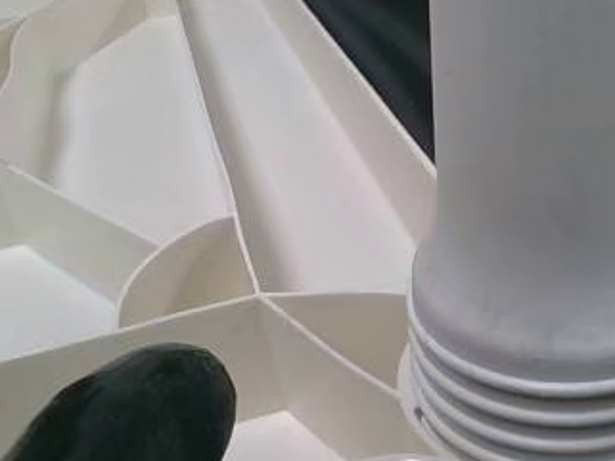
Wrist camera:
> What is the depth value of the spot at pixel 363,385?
13.6 centimetres
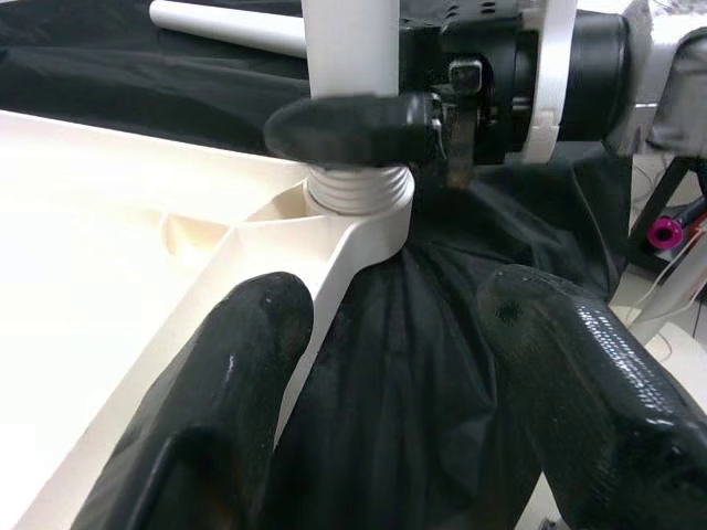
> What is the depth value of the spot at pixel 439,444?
18.9 centimetres
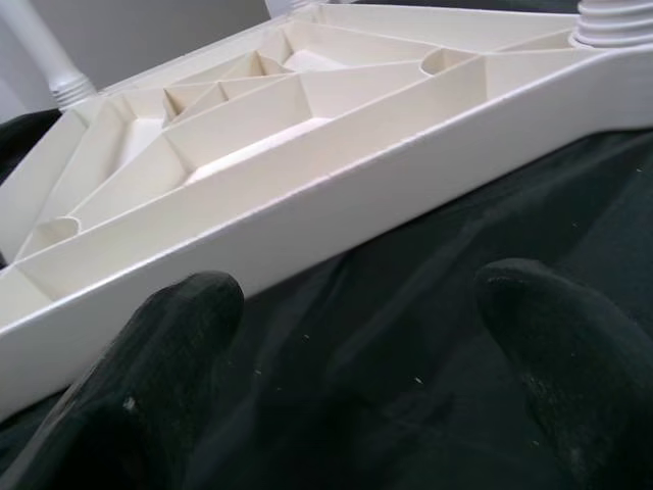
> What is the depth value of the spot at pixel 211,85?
30.1 centimetres
